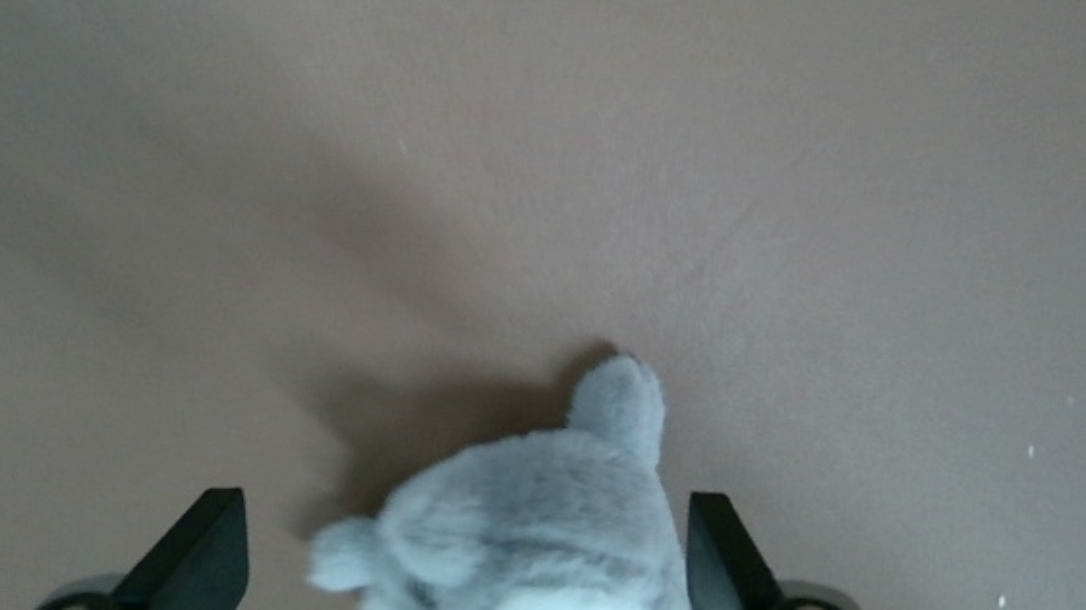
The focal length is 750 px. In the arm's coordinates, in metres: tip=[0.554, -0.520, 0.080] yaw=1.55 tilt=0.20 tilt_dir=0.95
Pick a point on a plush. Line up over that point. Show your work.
Plush: at (528, 554)
Spot straight below the gripper: (440, 396)
Error right in the image ≈ 0.017 m
Error up in the image ≈ -0.021 m
Image right, in the arm's axes = (cos(yaw), sin(yaw)) = (cos(1.55), sin(1.55)) = (0.021, 1.000)
Image up, in the arm's axes = (-sin(yaw), cos(yaw)) = (-1.000, 0.021)
Move = error right × image right + error up × image up = 0.017 × (0.021, 1.000) + (-0.021) × (-1.000, 0.021) = (0.021, 0.017) m
Goal = tip + move = (0.554, -0.520) + (0.021, 0.017) = (0.575, -0.503) m
Length of the move = √(0.021² + 0.017²) = 0.027 m
Lined up before the move (within 0.02 m)? 0.027 ≥ 0.02, so no
